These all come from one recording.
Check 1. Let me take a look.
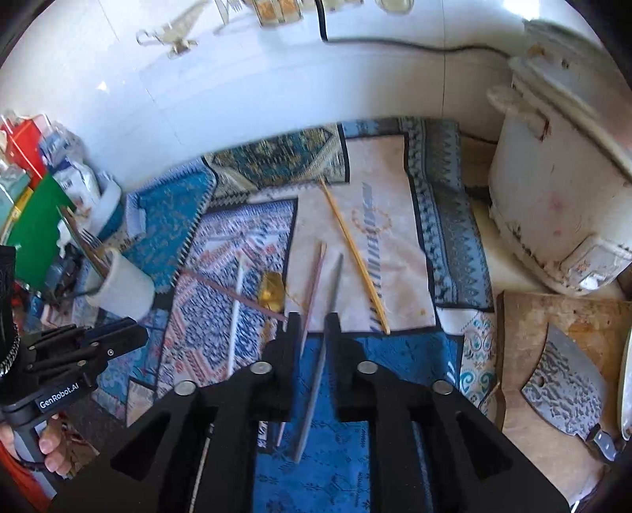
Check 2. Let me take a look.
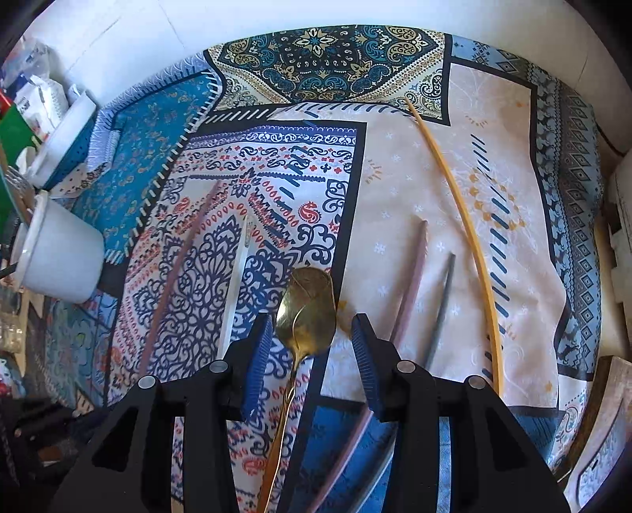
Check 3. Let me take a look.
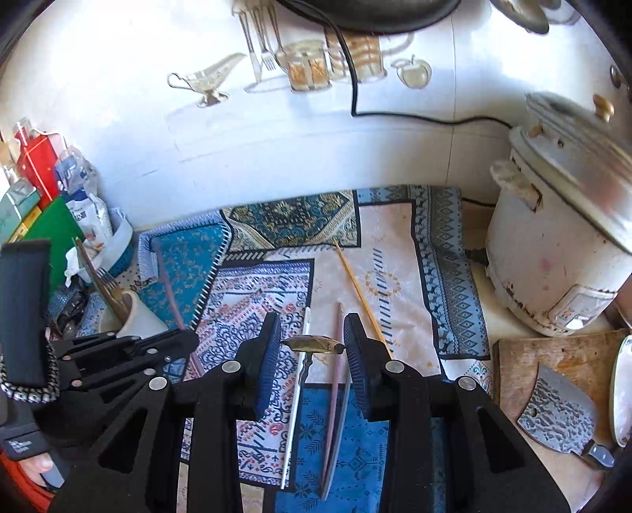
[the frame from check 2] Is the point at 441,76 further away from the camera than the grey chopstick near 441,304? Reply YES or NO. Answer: YES
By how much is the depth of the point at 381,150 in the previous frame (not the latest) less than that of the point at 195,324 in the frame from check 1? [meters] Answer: 0.127 meters
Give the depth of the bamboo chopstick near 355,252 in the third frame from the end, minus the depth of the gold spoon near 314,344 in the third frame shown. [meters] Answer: 0.161 meters
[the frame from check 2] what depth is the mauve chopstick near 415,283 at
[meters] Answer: 0.126 meters
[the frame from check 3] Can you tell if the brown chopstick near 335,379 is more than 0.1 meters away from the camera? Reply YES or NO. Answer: YES
